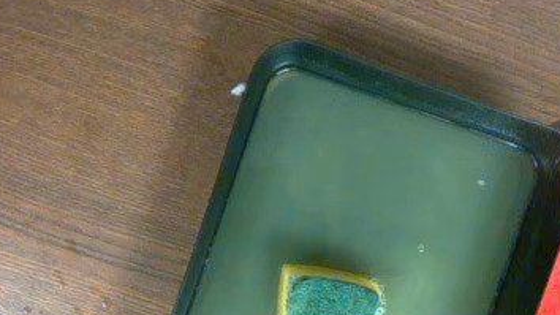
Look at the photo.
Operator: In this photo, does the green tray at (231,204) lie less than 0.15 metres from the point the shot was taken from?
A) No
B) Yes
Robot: A
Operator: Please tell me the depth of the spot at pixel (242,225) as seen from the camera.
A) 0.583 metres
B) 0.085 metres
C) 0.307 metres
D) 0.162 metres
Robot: C
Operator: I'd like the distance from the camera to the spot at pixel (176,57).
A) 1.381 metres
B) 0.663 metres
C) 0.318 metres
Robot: C
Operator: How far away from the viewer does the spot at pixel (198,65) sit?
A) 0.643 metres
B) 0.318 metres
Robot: B
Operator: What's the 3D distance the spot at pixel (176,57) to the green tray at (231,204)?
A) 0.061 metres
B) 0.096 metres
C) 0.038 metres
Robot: B
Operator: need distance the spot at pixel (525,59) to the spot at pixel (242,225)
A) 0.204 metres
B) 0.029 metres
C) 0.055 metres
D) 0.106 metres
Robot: A
